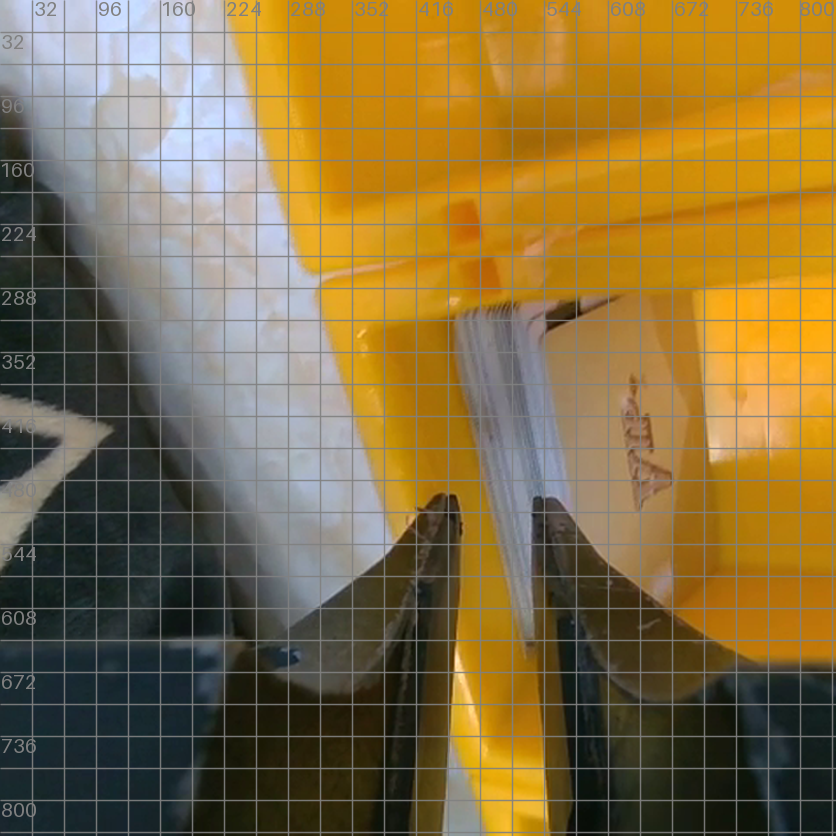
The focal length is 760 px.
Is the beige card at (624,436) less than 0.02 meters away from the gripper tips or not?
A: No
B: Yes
A: No

